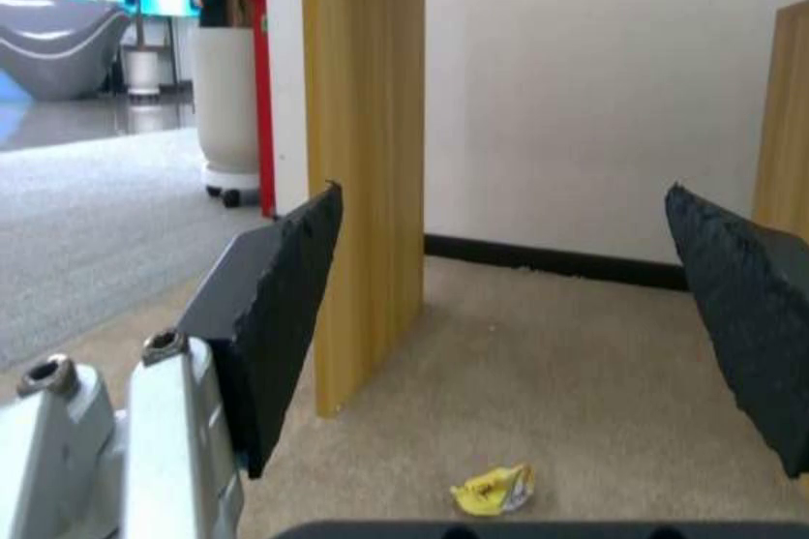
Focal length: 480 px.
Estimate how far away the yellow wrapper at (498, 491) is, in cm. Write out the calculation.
Physical span ≈ 11.1 cm
Endpoints: (458, 508), (534, 476)
Span in pixels = √((534 − 458)² + (508 − 476)²) = 82 px
Distance from the camera = focal length × physical span ÷ span in pixels = 480 × 11.1 ÷ 82 = 65.0 cm
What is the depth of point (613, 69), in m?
1.218
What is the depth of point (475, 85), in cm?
131.9
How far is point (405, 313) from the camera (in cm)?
103.1
